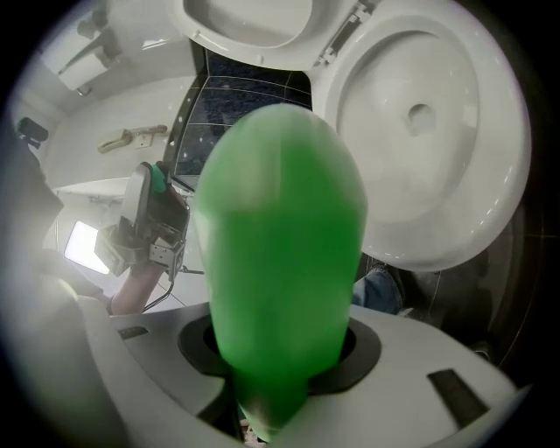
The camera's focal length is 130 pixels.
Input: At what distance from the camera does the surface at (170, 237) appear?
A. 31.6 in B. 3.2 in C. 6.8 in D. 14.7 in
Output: C
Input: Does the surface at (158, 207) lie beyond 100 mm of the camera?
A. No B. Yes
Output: B
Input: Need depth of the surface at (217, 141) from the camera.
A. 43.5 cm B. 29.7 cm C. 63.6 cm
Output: A
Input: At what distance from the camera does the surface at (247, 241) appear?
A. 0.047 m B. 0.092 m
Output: A
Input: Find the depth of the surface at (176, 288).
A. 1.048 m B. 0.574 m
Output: A
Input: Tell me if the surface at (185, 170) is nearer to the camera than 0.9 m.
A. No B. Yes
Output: B
